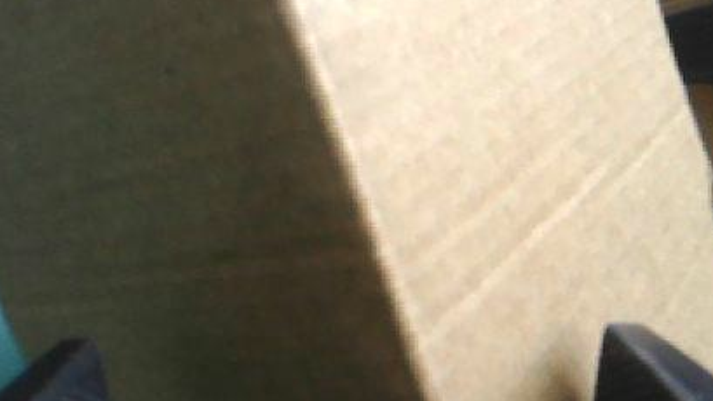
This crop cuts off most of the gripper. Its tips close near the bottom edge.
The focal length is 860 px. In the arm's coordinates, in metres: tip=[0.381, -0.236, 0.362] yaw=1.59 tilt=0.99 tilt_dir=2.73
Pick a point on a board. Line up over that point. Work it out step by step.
Board: pixel (316, 142)
Spot straight below the gripper: (353, 393)
Error right in the image ≈ -0.026 m
Error up in the image ≈ 0.016 m
Image right, in the arm's axes = (cos(yaw), sin(yaw)) = (cos(1.59), sin(1.59)) = (-0.019, 1.000)
Image up, in the arm's axes = (-sin(yaw), cos(yaw)) = (-1.000, -0.019)
Move = error right * image right + error up * image up = -0.026 * (-0.019, 1.000) + 0.016 * (-1.000, -0.019) = (-0.016, -0.026) m
Target = tip + move = (0.381, -0.236) + (-0.016, -0.026) = (0.365, -0.262) m
Length of the move = sqrt((-0.016)^2 + (-0.026)^2) = 0.031 m
Lined up before the move (within 0.02 m)? 0.031 >= 0.02, so no
